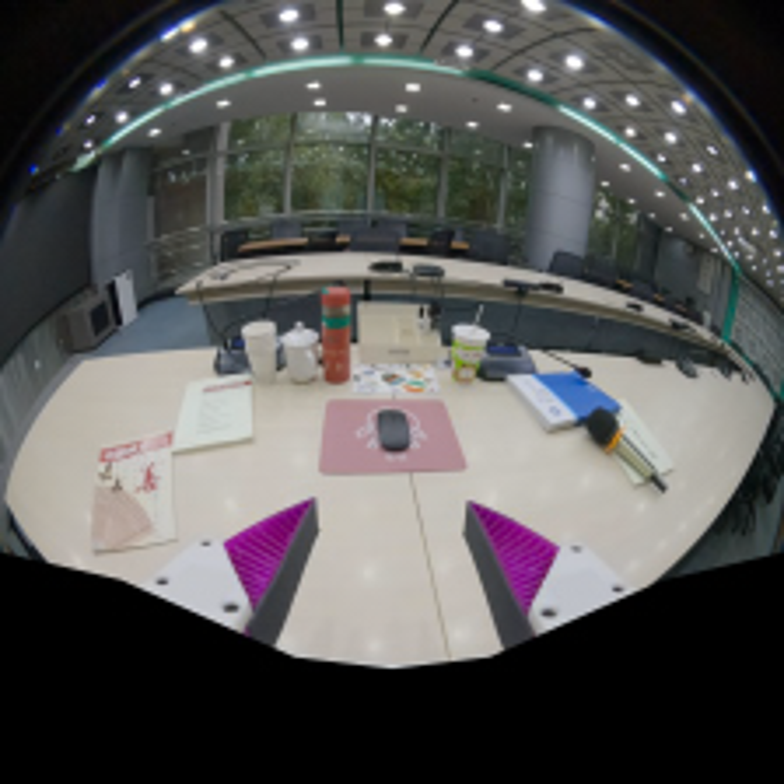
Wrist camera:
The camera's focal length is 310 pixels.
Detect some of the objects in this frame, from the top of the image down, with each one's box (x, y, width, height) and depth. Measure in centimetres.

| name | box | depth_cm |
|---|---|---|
| red cylindrical container | [322, 287, 28, 98] | 62.1 |
| beige box | [357, 301, 87, 63] | 83.8 |
| white teapot | [284, 322, 34, 60] | 65.4 |
| white cup | [242, 322, 34, 63] | 62.7 |
| green drink cup | [452, 326, 38, 56] | 68.8 |
| white paper booklet | [354, 364, 84, 32] | 75.1 |
| blue book | [508, 371, 112, 59] | 69.5 |
| white paper booklet | [175, 374, 77, 78] | 58.8 |
| white paper booklet | [508, 374, 70, 56] | 71.8 |
| pink mouse pad | [318, 399, 148, 77] | 58.8 |
| white paper booklet | [612, 399, 60, 87] | 64.0 |
| black microphone | [584, 406, 84, 88] | 55.9 |
| black computer mouse | [378, 410, 32, 42] | 60.2 |

